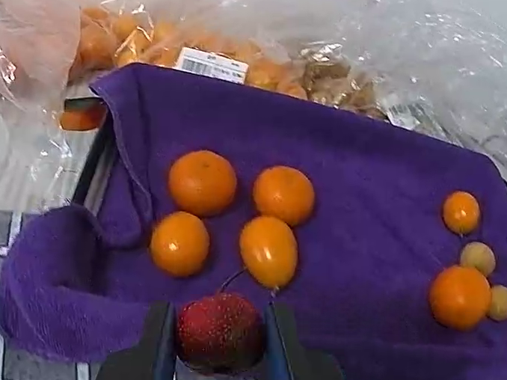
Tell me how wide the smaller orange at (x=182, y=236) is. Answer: 3.1 centimeters.
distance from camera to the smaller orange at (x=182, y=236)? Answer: 23.6 centimeters.
